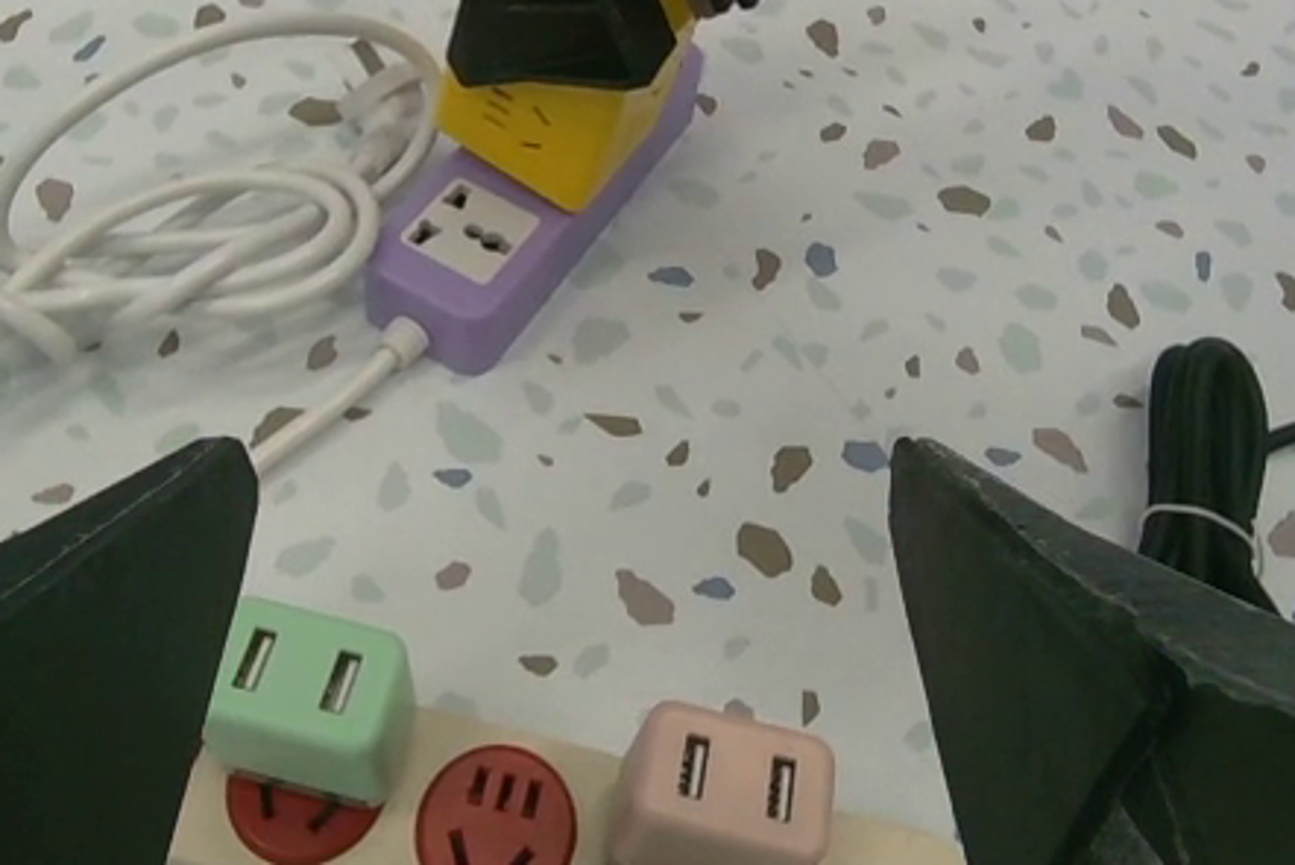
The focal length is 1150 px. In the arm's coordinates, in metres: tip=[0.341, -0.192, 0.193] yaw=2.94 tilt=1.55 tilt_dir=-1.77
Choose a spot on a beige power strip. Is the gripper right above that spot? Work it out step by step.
Beige power strip: pixel (555, 851)
Spot straight below the gripper: (531, 803)
Gap right in the picture ≈ 0.006 m
Gap up in the picture ≈ -0.010 m
Picture right, in the arm's axes = (cos(yaw), sin(yaw)) = (cos(2.94), sin(2.94)) = (-0.980, 0.200)
Picture up, in the arm's axes = (-sin(yaw), cos(yaw)) = (-0.200, -0.980)
Move = gap right × picture right + gap up × picture up = 0.006 × (-0.980, 0.200) + (-0.010) × (-0.200, -0.980) = (-0.004, 0.011) m
Goal = tip + move = (0.341, -0.192) + (-0.004, 0.011) = (0.337, -0.181) m
Length of the move = √((-0.004)² + 0.011²) = 0.012 m
Lined up (within 0.02 m)? 0.012 < 0.02, so yes
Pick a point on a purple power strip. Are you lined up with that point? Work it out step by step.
Purple power strip: pixel (525, 215)
Spot straight below the gripper: (531, 803)
Gap right in the picture ≈ -0.010 m
Gap up in the picture ≈ 0.181 m
Picture right, in the arm's axes = (cos(yaw), sin(yaw)) = (cos(2.94), sin(2.94)) = (-0.980, 0.200)
Picture up, in the arm's axes = (-sin(yaw), cos(yaw)) = (-0.200, -0.980)
Move = gap right × picture right + gap up × picture up = -0.010 × (-0.980, 0.200) + 0.181 × (-0.200, -0.980) = (-0.026, -0.179) m
Goal = tip + move = (0.341, -0.192) + (-0.026, -0.179) = (0.315, -0.371) m
Length of the move = √((-0.026)² + (-0.179)²) = 0.181 m
Lined up (within 0.02 m)? 0.181 ≥ 0.02, so no
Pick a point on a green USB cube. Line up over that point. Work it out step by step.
Green USB cube: pixel (312, 702)
Spot straight below the gripper: (531, 803)
Gap right in the picture ≈ -0.045 m
Gap up in the picture ≈ 0.004 m
Picture right, in the arm's axes = (cos(yaw), sin(yaw)) = (cos(2.94), sin(2.94)) = (-0.980, 0.200)
Picture up, in the arm's axes = (-sin(yaw), cos(yaw)) = (-0.200, -0.980)
Move = gap right × picture right + gap up × picture up = -0.045 × (-0.980, 0.200) + 0.004 × (-0.200, -0.980) = (0.043, -0.013) m
Goal = tip + move = (0.341, -0.192) + (0.043, -0.013) = (0.384, -0.205) m
Length of the move = √(0.043² + (-0.013)²) = 0.045 m
Lined up before the move (within 0.02 m)? 0.045 ≥ 0.02, so no
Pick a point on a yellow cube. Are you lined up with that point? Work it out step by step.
Yellow cube: pixel (555, 121)
Spot straight below the gripper: (531, 803)
Gap right in the picture ≈ -0.002 m
Gap up in the picture ≈ 0.186 m
Picture right, in the arm's axes = (cos(yaw), sin(yaw)) = (cos(2.94), sin(2.94)) = (-0.980, 0.200)
Picture up, in the arm's axes = (-sin(yaw), cos(yaw)) = (-0.200, -0.980)
Move = gap right × picture right + gap up × picture up = -0.002 × (-0.980, 0.200) + 0.186 × (-0.200, -0.980) = (-0.035, -0.183) m
Goal = tip + move = (0.341, -0.192) + (-0.035, -0.183) = (0.306, -0.375) m
Length of the move = √((-0.035)² + (-0.183)²) = 0.186 m
Lined up (within 0.02 m)? 0.186 ≥ 0.02, so no
